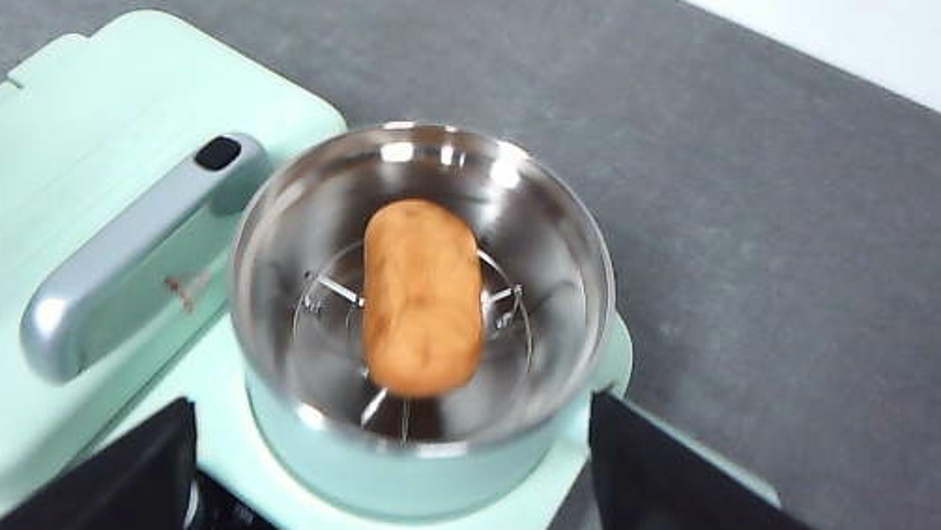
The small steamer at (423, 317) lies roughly 20.8 centimetres from the fingertips.
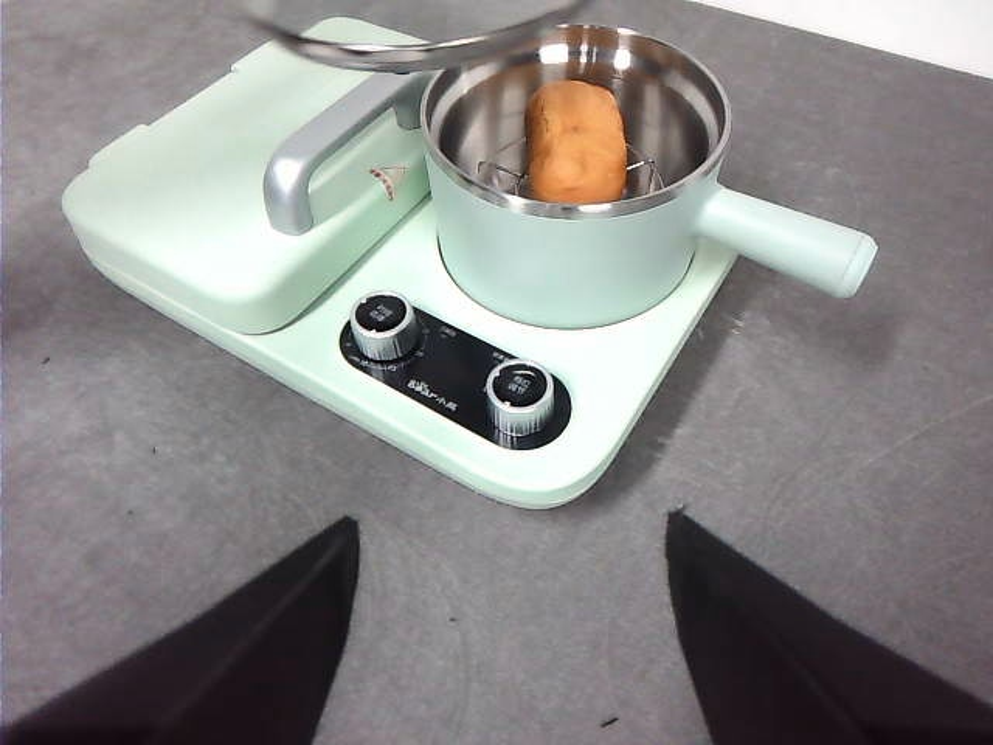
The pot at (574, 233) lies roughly 22.3 centimetres from the fingertips.
